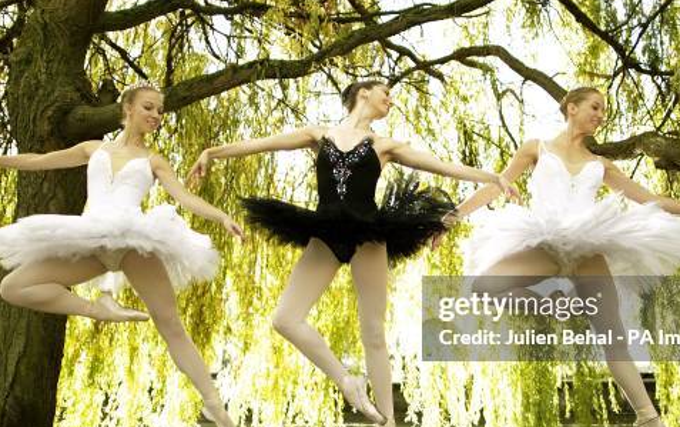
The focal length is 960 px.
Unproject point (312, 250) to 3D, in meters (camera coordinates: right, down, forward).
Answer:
(-0.12, 0.17, 4.31)

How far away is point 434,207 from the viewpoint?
174 inches

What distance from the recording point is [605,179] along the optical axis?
4.51 m

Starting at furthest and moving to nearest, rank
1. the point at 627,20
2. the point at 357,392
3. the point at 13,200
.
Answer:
1. the point at 13,200
2. the point at 627,20
3. the point at 357,392

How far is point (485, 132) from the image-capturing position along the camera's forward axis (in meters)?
7.28

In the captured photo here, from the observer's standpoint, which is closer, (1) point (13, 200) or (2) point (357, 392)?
(2) point (357, 392)

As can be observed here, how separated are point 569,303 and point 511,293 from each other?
0.75 meters

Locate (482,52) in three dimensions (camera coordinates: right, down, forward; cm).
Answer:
(97, -110, 654)

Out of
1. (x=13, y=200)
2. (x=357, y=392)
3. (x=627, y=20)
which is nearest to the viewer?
(x=357, y=392)

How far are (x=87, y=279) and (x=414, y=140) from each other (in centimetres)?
357

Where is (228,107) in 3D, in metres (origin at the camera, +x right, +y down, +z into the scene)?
(-0.82, -0.78, 7.07)

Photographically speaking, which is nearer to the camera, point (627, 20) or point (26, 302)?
point (26, 302)

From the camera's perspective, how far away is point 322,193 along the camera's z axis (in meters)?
4.33

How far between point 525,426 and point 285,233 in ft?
11.4

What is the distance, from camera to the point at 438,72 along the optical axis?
7.38 metres

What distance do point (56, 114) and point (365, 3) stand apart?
106 inches

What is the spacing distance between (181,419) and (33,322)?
1.53 m

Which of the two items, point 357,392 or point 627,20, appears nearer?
point 357,392

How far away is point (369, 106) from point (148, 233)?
1179 millimetres

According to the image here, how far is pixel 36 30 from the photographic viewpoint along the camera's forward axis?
21.9ft

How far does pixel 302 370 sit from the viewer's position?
284 inches

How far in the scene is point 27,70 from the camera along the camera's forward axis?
6.70 metres

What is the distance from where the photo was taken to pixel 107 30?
7.02 m
